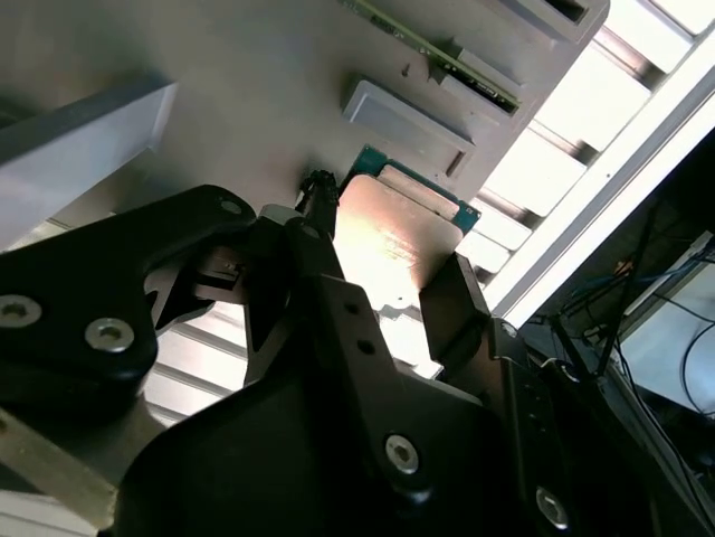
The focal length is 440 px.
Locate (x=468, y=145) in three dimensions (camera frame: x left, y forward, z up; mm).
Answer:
(-48, 188, 51)

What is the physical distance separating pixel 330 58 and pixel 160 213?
0.12 meters

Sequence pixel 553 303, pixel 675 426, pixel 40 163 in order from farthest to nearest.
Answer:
pixel 675 426, pixel 553 303, pixel 40 163

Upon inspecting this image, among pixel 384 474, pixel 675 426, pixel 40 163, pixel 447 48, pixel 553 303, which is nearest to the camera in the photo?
pixel 384 474

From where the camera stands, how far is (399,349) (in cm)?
27.5

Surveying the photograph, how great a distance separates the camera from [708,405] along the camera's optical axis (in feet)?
4.38

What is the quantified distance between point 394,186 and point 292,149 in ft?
0.26

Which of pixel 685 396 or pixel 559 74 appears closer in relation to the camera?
pixel 559 74

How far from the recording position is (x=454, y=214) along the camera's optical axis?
0.14 meters

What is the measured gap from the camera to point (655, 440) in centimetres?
98.8

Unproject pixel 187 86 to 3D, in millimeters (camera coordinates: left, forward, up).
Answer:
(72, 188, 76)

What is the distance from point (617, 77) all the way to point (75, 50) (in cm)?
23.1

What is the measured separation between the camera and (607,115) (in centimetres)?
19.9

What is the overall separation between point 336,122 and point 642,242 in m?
1.17

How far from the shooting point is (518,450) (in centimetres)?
7.7

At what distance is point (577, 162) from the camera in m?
0.21

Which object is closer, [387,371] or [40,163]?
[387,371]

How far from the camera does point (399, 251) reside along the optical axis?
0.493ft

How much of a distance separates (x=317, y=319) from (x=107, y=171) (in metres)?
0.13

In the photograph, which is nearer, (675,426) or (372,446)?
(372,446)

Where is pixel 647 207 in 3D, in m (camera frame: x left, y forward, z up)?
(-0.745, 1.120, 0.147)

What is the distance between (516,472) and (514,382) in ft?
0.08

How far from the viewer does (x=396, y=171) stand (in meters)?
0.14
